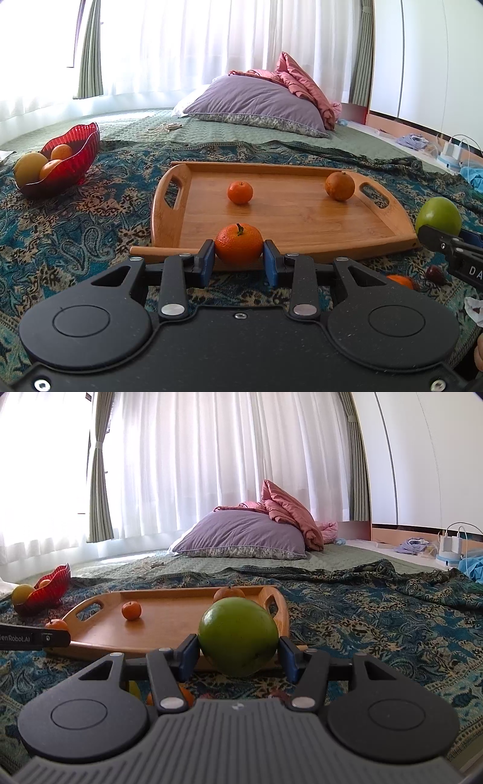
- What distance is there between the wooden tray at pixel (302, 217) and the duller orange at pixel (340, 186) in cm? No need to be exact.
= 9
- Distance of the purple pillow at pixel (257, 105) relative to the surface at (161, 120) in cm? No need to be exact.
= 47
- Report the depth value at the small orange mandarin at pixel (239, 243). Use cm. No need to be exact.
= 14
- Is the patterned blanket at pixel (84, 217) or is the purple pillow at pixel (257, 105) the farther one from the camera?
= purple pillow
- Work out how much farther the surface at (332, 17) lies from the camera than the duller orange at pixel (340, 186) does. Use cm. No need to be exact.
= 100
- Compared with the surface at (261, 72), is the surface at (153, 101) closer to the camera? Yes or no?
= No.
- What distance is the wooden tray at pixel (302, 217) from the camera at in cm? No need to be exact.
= 30
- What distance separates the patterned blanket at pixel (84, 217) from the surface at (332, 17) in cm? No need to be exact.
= 207
